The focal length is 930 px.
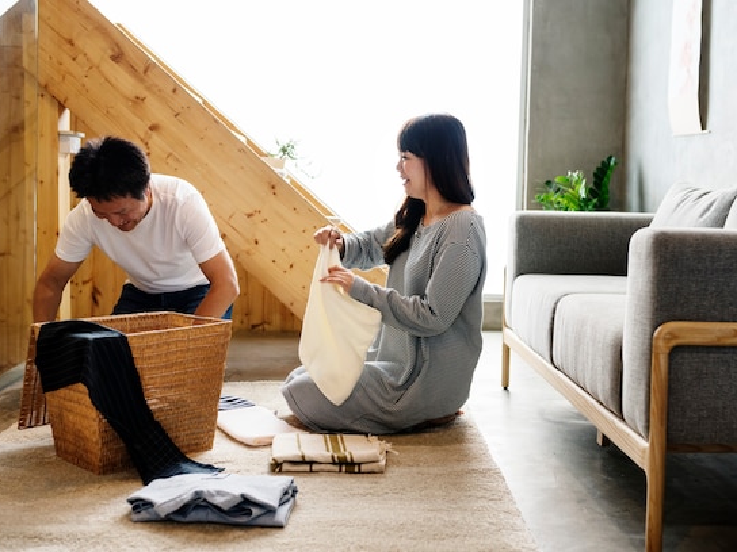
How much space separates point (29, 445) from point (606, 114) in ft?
13.0

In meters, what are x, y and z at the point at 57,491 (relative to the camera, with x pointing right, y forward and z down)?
(-0.80, 2.41, 0.55)

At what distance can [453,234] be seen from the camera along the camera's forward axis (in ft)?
9.41

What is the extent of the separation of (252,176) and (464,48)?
2.06 m

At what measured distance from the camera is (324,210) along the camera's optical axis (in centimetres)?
508

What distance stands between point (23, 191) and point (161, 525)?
232cm

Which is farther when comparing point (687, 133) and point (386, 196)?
point (386, 196)

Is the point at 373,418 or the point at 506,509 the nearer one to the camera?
the point at 506,509

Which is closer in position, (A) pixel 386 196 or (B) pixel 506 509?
(B) pixel 506 509

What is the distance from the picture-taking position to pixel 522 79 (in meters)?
5.72

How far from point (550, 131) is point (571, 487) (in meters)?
3.28

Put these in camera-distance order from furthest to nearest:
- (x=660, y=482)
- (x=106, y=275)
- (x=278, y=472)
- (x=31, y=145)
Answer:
(x=106, y=275) → (x=31, y=145) → (x=278, y=472) → (x=660, y=482)

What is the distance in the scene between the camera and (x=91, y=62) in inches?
172

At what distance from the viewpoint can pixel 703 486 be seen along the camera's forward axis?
2.70 metres

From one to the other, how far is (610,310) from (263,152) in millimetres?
2809

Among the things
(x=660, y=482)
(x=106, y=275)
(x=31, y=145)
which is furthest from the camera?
(x=106, y=275)

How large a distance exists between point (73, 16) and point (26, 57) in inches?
15.0

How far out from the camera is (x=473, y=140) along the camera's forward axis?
578 centimetres

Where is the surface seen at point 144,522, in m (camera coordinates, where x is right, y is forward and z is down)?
(-0.53, 2.20, 0.58)

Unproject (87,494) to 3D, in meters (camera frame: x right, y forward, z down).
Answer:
(-0.71, 2.39, 0.56)

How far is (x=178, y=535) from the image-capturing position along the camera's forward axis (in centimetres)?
212

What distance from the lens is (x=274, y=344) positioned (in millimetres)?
5008

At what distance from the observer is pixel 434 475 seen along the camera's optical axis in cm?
257
